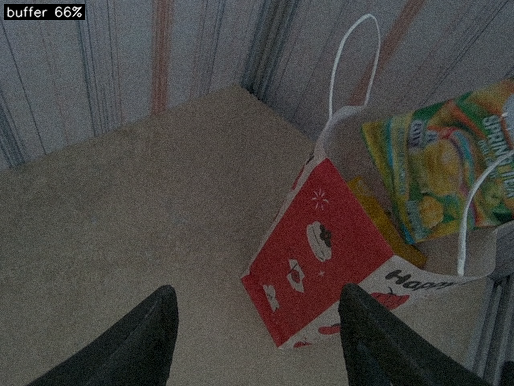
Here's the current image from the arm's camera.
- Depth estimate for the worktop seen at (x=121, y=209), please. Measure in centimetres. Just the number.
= 48.9
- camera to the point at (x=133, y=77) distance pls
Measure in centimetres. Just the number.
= 54.7
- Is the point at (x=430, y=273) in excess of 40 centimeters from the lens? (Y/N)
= N
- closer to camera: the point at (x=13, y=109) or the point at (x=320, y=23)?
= point at (x=13, y=109)
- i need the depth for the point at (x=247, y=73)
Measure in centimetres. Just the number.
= 80.2
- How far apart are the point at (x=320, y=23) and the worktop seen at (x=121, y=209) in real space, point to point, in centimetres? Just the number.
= 54.8
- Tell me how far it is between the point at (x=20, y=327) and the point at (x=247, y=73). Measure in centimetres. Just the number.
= 68.7
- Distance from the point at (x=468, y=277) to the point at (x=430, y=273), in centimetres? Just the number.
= 4.0
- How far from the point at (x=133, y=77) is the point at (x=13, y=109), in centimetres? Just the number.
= 19.0
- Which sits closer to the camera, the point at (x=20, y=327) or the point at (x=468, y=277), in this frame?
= point at (x=468, y=277)
